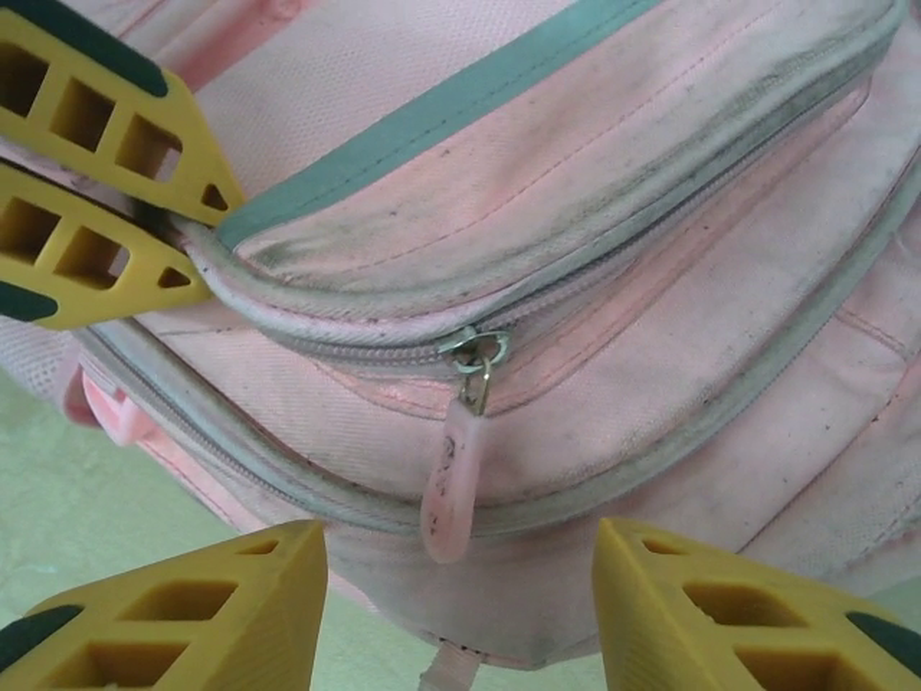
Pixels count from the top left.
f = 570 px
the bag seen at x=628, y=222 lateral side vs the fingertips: Right.
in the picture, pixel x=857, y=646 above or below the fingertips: Below.
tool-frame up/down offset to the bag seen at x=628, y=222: Up 4.4 cm.
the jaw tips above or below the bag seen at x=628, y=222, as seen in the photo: Below.
